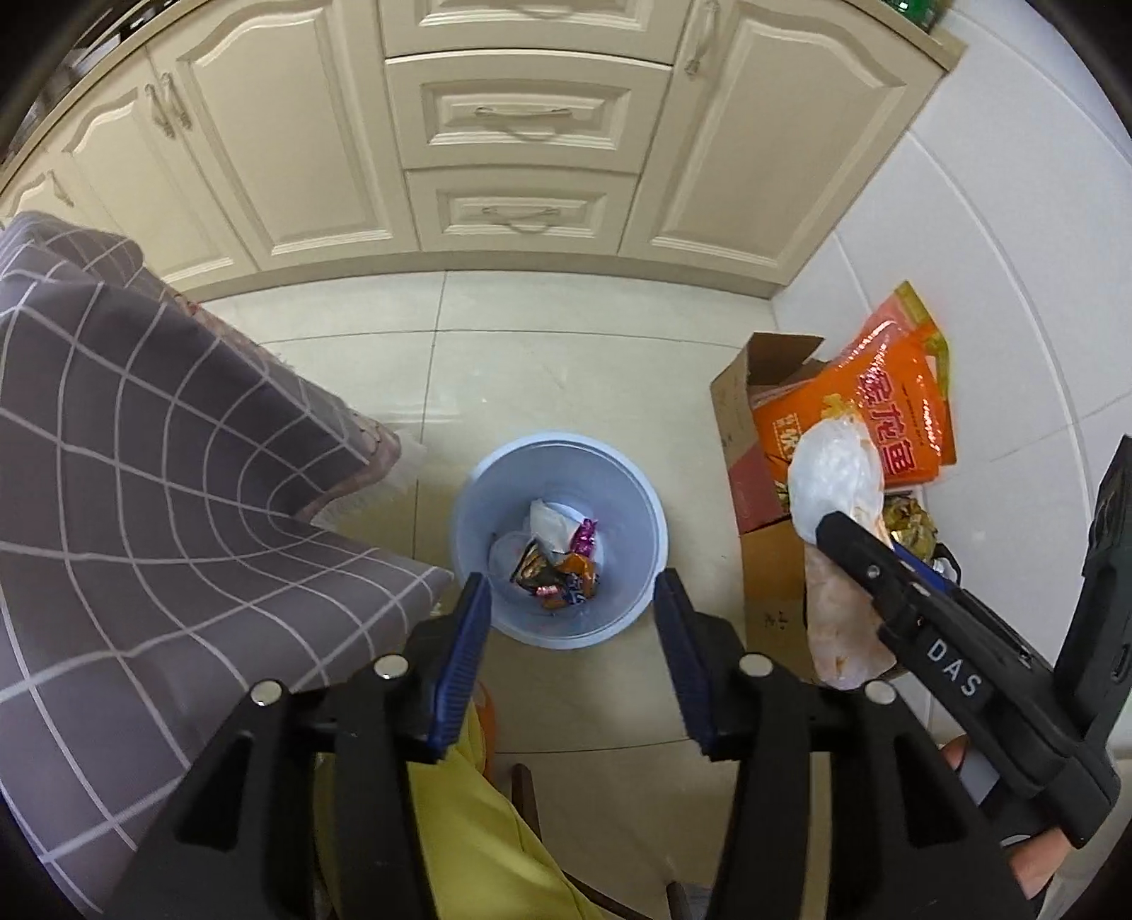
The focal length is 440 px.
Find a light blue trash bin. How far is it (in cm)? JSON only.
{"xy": [623, 487], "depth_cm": 54.9}
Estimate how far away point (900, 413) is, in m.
0.509
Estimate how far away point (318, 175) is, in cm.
53.3
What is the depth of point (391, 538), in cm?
71.0
